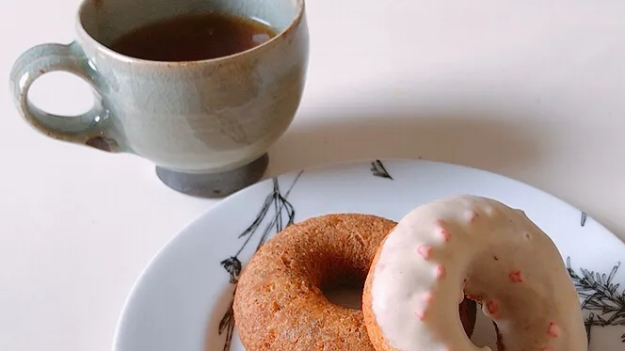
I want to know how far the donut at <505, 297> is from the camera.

around 15.2 inches

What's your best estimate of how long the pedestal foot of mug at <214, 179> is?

around 1.7 inches

